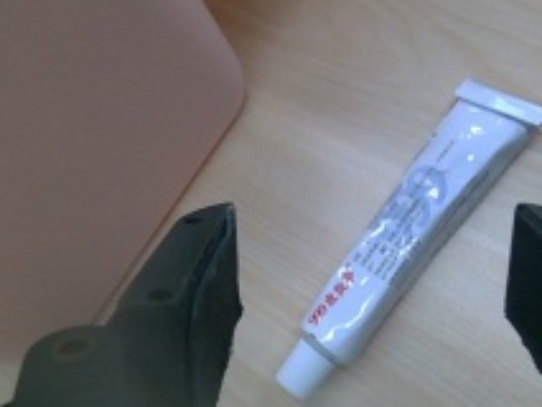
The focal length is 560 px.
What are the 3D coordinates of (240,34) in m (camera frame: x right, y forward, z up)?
(-0.013, 0.248, 0.075)

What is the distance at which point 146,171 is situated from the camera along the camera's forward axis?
203 mm

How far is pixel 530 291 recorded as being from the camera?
87 millimetres

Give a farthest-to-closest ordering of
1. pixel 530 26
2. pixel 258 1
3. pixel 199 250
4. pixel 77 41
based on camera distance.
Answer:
1. pixel 258 1
2. pixel 530 26
3. pixel 77 41
4. pixel 199 250

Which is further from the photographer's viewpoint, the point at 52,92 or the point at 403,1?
the point at 403,1

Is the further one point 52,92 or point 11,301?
point 11,301

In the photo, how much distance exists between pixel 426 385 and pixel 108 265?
0.12m

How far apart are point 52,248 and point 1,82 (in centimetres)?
6.1

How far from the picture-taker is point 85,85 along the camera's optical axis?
16.1 cm

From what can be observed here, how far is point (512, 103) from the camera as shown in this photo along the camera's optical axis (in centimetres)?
18.7

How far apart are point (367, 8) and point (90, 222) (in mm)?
139

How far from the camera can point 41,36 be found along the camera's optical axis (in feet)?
0.47

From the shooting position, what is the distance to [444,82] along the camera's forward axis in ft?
0.69

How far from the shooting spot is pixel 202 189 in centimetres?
23.1

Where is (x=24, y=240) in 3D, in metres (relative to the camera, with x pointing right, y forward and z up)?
(-0.072, 0.171, -0.011)

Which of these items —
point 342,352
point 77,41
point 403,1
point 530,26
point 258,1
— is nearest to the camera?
point 77,41

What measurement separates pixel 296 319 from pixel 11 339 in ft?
0.31

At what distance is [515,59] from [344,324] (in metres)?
0.12

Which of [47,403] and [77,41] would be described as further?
[77,41]

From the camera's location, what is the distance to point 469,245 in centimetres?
18.9

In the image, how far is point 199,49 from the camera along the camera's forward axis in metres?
0.19

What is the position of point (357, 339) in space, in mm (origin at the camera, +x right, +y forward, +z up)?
(28, 177, -44)

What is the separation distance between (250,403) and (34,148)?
4.39 inches
